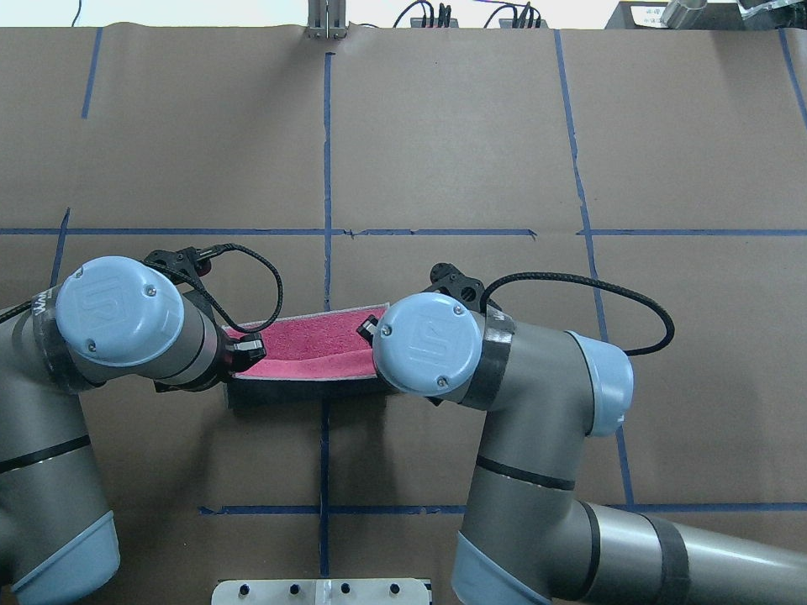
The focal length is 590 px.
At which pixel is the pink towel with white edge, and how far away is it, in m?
(329, 344), 0.827 m
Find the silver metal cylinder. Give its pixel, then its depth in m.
(678, 14), 1.079 m
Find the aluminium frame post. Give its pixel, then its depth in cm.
(326, 18), 99.0 cm
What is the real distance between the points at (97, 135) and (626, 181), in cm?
85.2
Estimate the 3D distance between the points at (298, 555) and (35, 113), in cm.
80.8
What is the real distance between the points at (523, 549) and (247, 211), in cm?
64.4
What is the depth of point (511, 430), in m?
0.439
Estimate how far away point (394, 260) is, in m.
0.886
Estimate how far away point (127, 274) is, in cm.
40.9
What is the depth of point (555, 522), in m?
0.425
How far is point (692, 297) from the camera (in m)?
0.860
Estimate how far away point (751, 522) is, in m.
0.756
